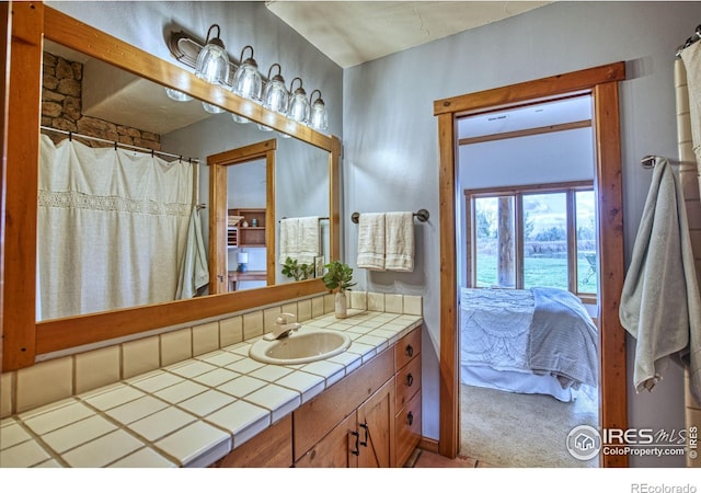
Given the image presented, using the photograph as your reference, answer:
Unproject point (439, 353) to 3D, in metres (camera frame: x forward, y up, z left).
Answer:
(1.78, -0.61, -0.51)

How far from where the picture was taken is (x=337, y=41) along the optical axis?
1.84m

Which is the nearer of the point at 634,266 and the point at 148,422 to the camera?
the point at 148,422

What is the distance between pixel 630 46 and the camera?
4.56ft

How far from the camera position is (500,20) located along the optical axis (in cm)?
164

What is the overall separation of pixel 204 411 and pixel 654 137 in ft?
6.53

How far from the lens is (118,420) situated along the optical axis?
75cm

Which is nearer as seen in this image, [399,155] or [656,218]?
[656,218]

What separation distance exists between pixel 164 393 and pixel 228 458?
0.30m

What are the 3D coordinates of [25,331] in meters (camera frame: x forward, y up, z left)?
(0.80, -0.22, 0.84)

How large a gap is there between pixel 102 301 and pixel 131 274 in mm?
125

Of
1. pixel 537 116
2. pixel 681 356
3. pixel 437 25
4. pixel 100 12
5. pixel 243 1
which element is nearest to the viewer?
pixel 100 12

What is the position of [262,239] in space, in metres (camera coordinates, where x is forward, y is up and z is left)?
(1.62, 0.04, 0.46)

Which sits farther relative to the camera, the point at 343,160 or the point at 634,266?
the point at 343,160

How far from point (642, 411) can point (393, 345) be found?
110 cm

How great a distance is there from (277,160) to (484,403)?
90.9 inches

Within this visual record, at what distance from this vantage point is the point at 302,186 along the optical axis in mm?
1874

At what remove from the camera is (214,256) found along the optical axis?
4.37ft

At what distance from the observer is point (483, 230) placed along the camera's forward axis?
4.78 metres

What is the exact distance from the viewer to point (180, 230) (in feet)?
4.05

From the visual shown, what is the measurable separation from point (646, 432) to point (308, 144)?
2.16 m

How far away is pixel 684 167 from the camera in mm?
1278

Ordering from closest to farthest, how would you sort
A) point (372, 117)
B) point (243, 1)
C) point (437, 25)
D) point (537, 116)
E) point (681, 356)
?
point (681, 356), point (243, 1), point (437, 25), point (372, 117), point (537, 116)
